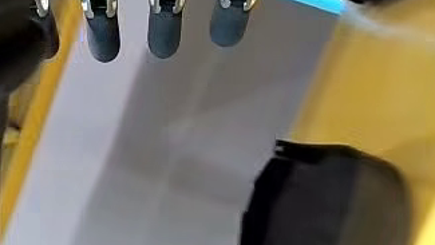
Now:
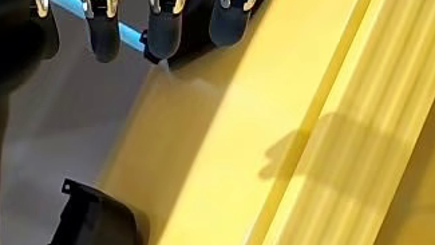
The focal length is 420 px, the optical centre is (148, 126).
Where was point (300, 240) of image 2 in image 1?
out of view
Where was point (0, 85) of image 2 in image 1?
on the gripper
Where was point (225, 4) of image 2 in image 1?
on the gripper
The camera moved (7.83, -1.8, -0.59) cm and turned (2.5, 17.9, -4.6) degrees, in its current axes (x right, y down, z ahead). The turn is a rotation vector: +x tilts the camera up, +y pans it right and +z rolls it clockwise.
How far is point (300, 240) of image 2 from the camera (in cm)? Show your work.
Match in image 1: out of view, so can't triangulate
Depth ~ 18.3 cm
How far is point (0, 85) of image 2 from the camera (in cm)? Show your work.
Match in image 1: it moves with the camera, so can't triangulate
Depth ~ 6.1 cm
